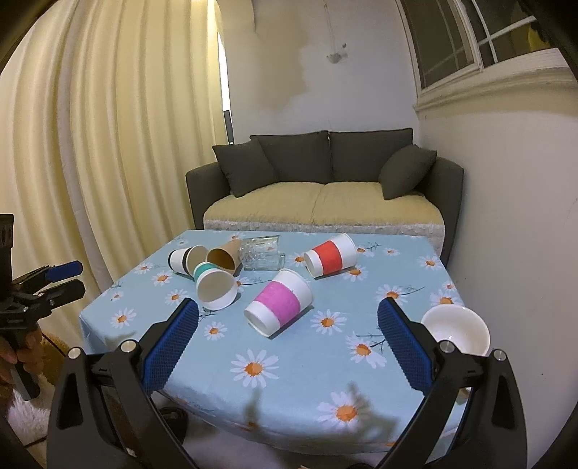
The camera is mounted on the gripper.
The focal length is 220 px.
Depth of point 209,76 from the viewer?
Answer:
about 134.2 cm
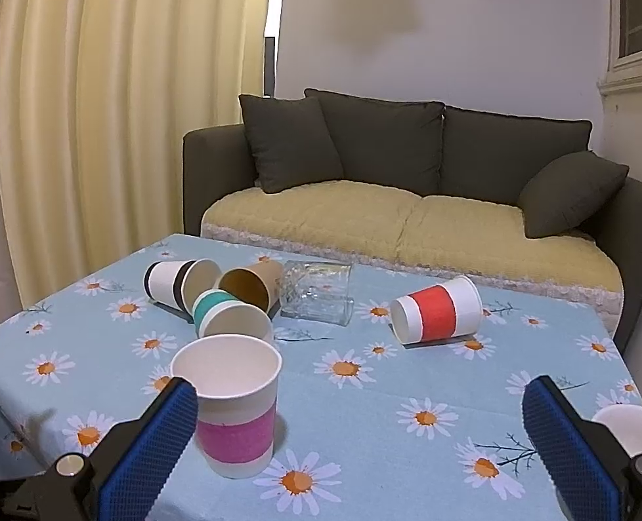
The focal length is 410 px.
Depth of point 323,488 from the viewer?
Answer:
about 26.3 cm
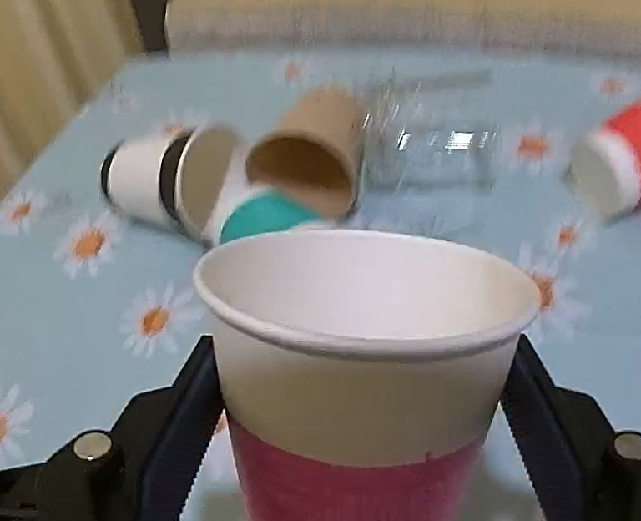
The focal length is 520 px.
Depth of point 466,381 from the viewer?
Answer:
about 8.3 cm
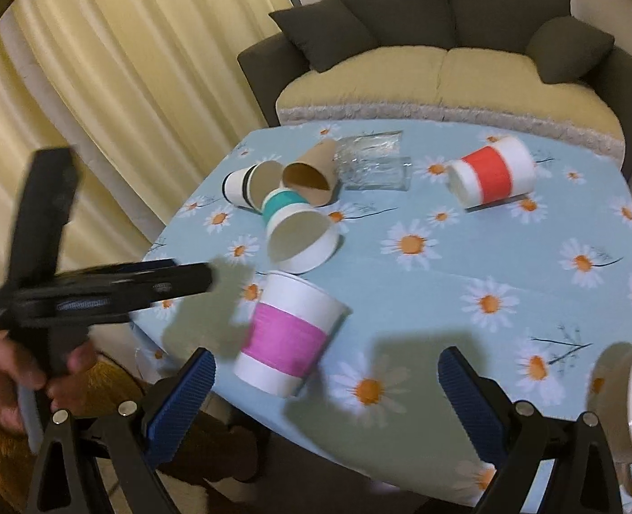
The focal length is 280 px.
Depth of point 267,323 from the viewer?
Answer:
about 20.6 cm
